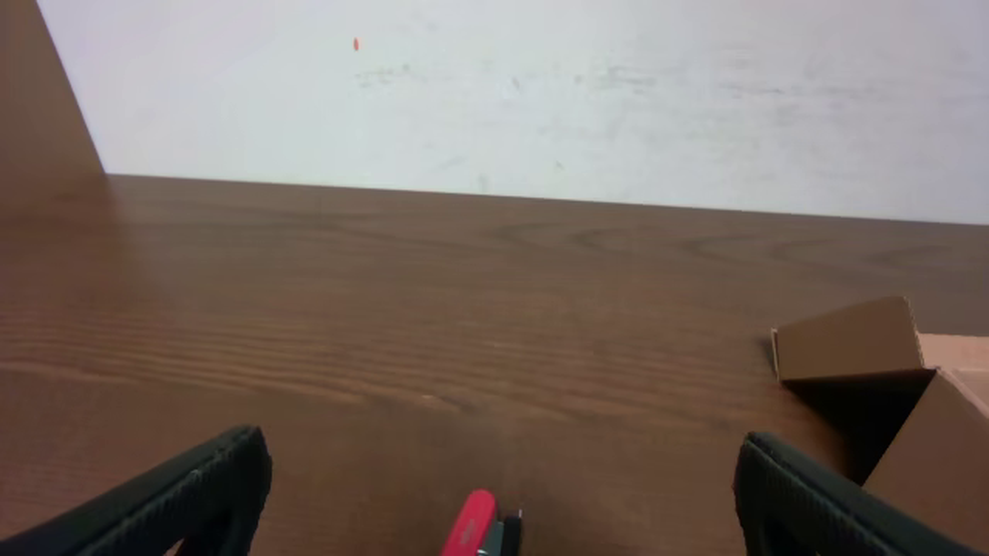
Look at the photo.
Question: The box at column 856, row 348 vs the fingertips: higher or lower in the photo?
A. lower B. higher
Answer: B. higher

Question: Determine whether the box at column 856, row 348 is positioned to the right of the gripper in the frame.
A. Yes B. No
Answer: A. Yes

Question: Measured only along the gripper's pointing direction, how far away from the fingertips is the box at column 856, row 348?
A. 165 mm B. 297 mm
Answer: A. 165 mm

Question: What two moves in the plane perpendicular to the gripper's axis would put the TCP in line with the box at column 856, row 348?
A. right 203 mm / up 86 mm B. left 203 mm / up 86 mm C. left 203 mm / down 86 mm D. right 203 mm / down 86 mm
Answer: D. right 203 mm / down 86 mm

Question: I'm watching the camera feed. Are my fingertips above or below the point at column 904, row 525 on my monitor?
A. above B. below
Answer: A. above

